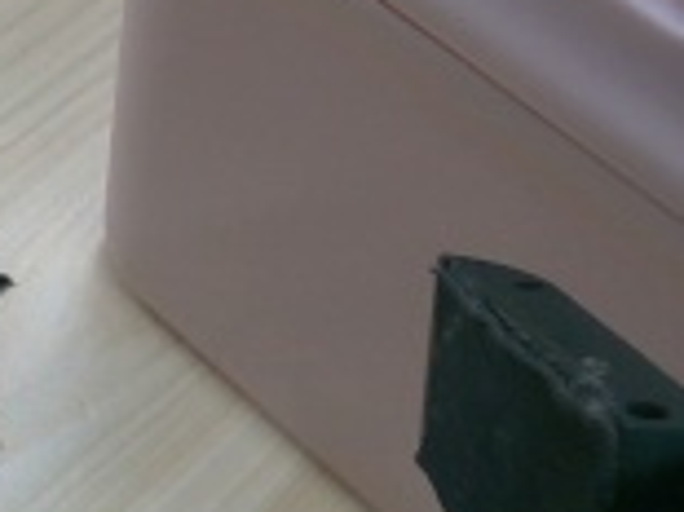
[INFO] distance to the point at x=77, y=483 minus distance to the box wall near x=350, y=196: 44 mm
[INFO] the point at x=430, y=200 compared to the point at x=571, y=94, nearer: the point at x=571, y=94
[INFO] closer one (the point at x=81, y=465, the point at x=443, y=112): the point at x=443, y=112
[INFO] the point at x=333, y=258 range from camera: 173 mm
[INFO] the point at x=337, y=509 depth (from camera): 219 mm
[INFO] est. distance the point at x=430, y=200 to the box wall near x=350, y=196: 16 mm
